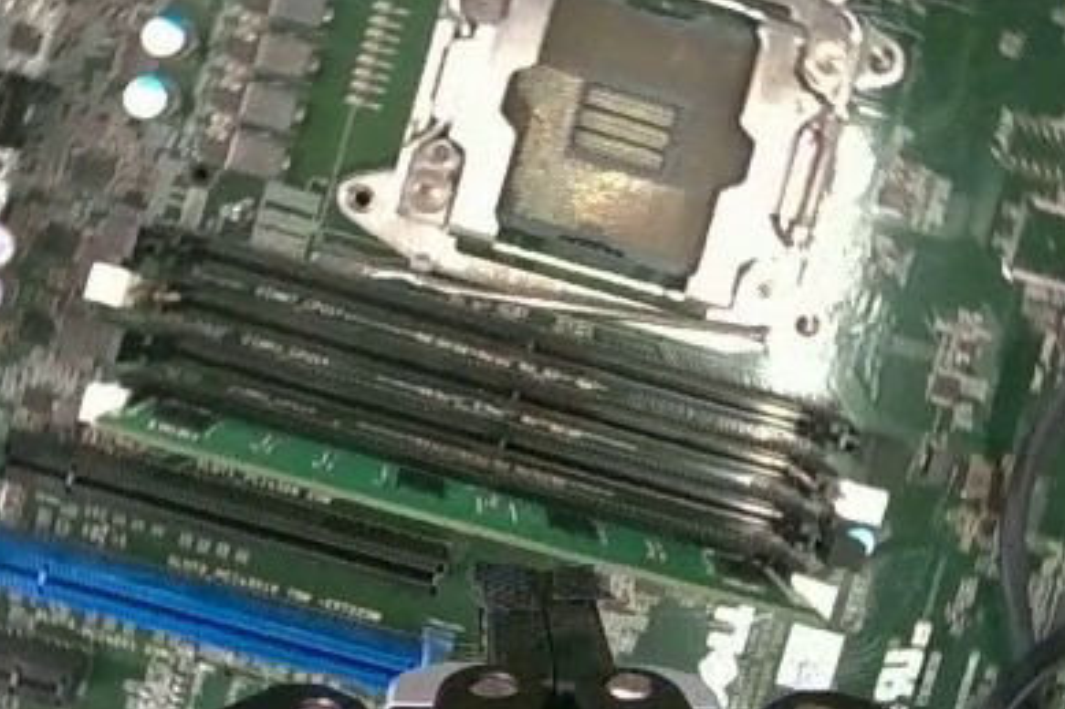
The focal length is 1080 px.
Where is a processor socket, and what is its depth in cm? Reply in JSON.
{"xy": [631, 108], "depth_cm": 21.9}
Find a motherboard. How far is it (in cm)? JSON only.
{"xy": [502, 94], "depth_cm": 21.5}
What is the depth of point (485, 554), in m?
0.220
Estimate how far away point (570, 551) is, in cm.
19.2
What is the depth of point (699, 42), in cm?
21.9
